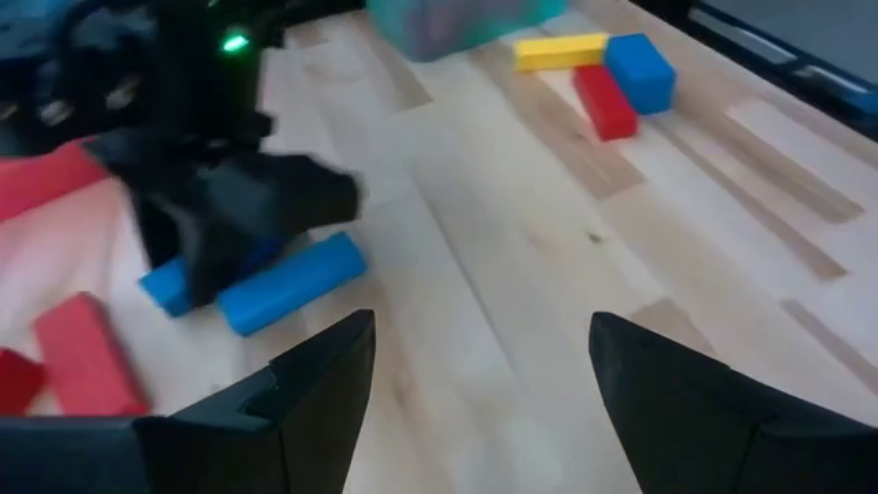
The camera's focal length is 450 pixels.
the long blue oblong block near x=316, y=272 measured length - 0.075 m
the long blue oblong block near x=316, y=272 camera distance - 0.241 m
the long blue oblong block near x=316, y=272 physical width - 0.027 m
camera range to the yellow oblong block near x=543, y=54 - 0.358 m
